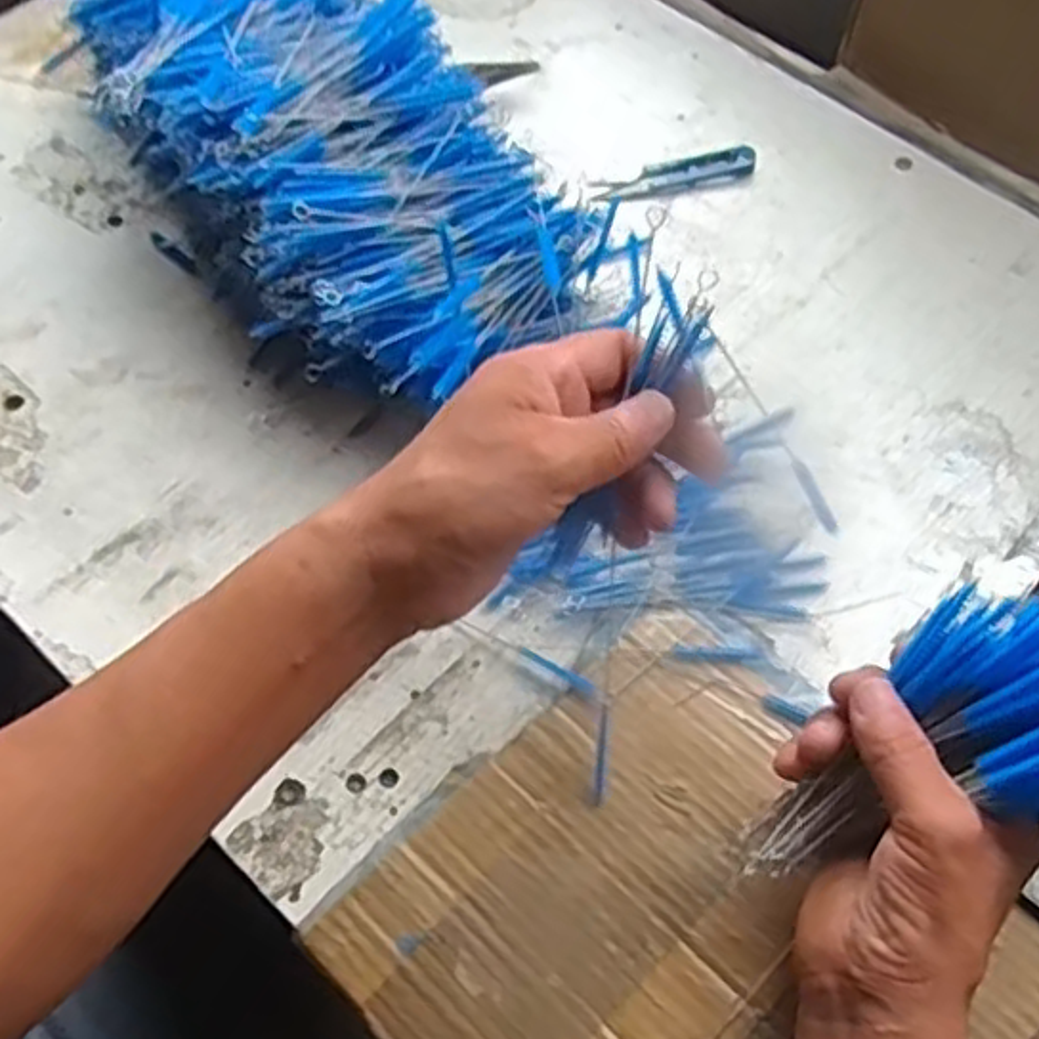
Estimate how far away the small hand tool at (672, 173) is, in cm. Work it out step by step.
Edge pixels: (590, 197), (756, 158)
Actual span across the line of sight ≈ 10.4 cm
Span in the image = √((756 - 590)² + (197 - 158)²) = 171 px
Focal length ≈ 1060 px
Distance from the camera = focal length × actual span / span in the image = 1060 × 10.4 / 171 = 64.5 cm
